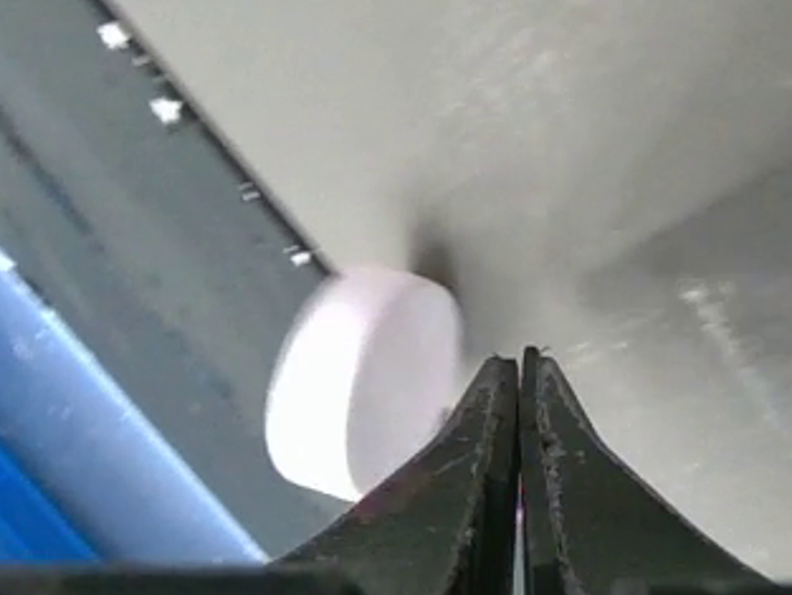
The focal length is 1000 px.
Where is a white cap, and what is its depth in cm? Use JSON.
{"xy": [370, 368], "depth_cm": 15.1}
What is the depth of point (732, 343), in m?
0.147
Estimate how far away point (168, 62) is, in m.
0.188
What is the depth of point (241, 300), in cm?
21.7
